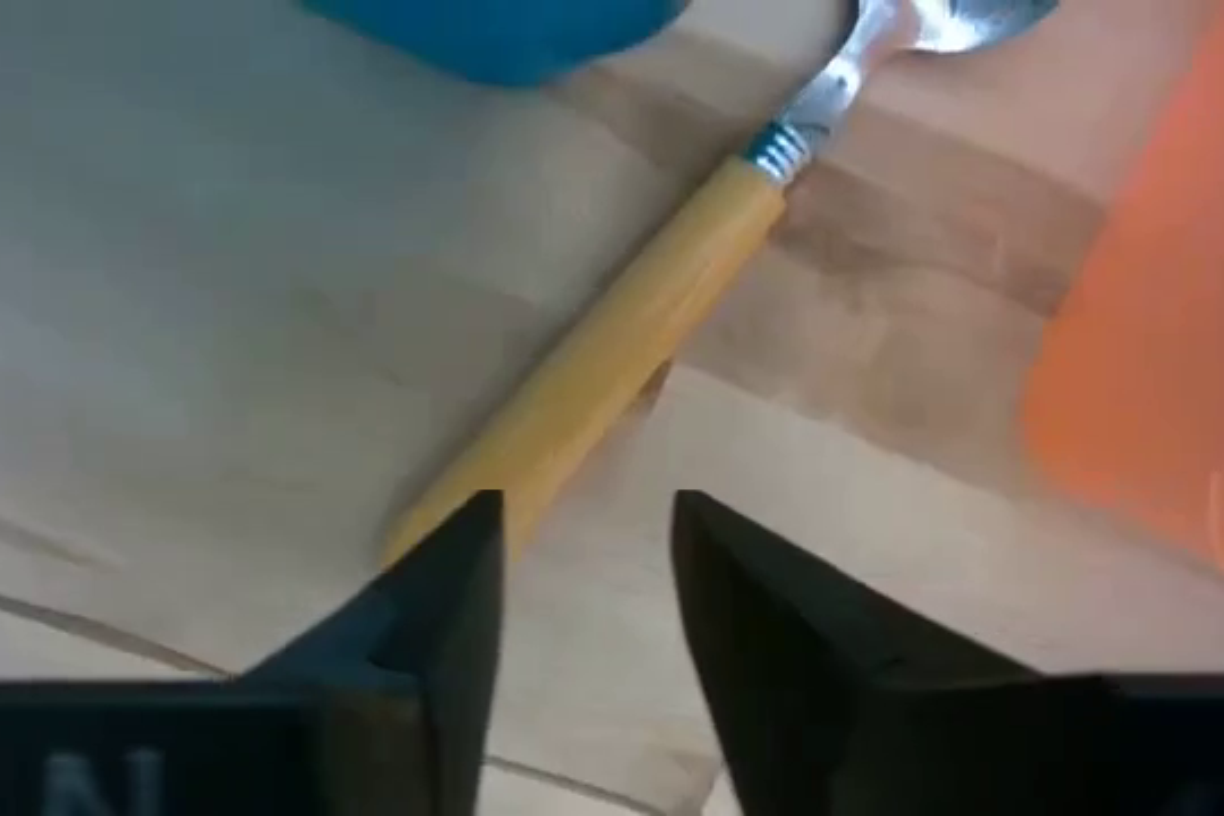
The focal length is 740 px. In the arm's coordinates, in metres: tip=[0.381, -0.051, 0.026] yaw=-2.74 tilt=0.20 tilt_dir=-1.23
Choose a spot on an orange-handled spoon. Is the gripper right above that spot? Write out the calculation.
Orange-handled spoon: at (606, 361)
Where the gripper would land: (590, 470)
Offset right in the image ≈ 0.001 m
Offset up in the image ≈ 0.021 m
Image right, in the arm's axes = (cos(yaw), sin(yaw)) = (cos(-2.74), sin(-2.74)) = (-0.920, -0.391)
Image up, in the arm's axes = (-sin(yaw), cos(yaw)) = (0.391, -0.920)
Move = offset right × image right + offset up × image up = 0.001 × (-0.920, -0.391) + 0.021 × (0.391, -0.920) = (0.007, -0.020) m
New position = tip + move = (0.381, -0.051) + (0.007, -0.020) = (0.388, -0.071) m
Length of the move = √(0.007² + (-0.020)²) = 0.021 m
Lined up (within 0.02 m)? 0.021 ≥ 0.02, so no
